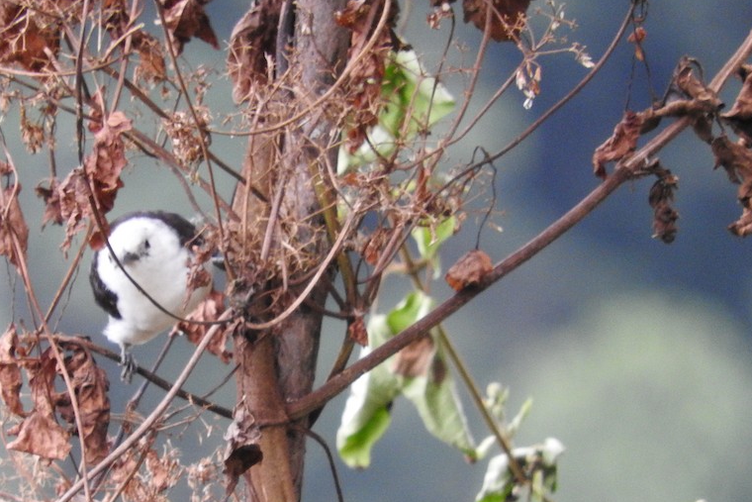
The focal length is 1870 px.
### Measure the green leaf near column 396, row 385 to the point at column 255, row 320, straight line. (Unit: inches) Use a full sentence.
The green leaf near column 396, row 385 and the point at column 255, row 320 sit about 10.0 inches from each other.

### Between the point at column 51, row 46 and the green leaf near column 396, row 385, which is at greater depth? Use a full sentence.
Between the green leaf near column 396, row 385 and the point at column 51, row 46, the one that lies farther from the camera is the green leaf near column 396, row 385.

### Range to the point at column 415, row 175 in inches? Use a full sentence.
The point at column 415, row 175 sits 40.2 inches from the camera.

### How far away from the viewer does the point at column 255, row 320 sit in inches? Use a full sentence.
The point at column 255, row 320 sits 40.1 inches from the camera.

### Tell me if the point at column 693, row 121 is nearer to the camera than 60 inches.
Yes

